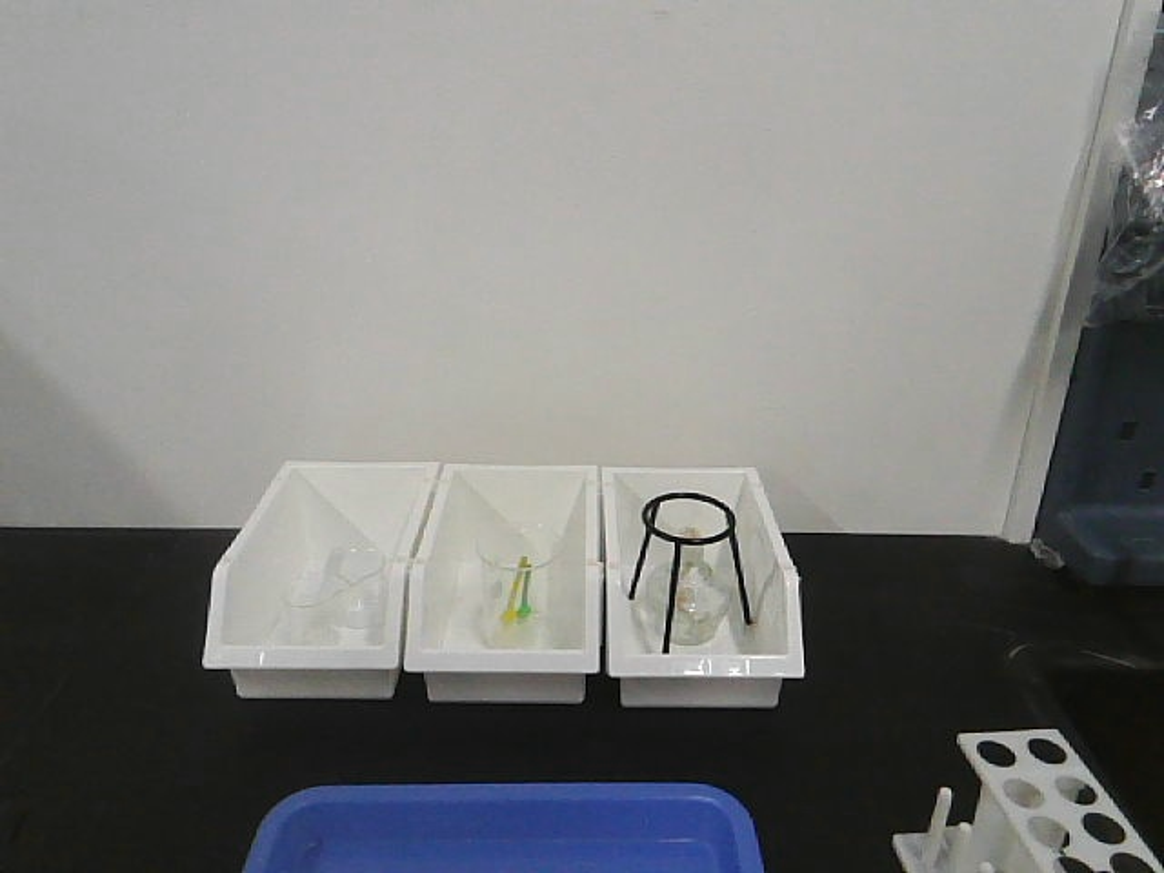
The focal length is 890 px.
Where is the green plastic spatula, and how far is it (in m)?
(524, 610), 0.824 m
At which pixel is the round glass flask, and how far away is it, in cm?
(702, 571), 81.4 cm
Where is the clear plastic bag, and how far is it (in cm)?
(1117, 295), 78.1 cm
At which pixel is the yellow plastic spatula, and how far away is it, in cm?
(511, 612), 82.2 cm
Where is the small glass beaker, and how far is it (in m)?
(321, 590), 0.877 m
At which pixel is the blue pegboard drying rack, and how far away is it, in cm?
(1101, 521), 92.2 cm
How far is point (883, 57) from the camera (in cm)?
79.4
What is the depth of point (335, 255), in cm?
87.1
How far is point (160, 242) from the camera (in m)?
0.874
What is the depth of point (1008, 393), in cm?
92.2
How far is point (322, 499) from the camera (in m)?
0.901
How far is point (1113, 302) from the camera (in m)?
0.781
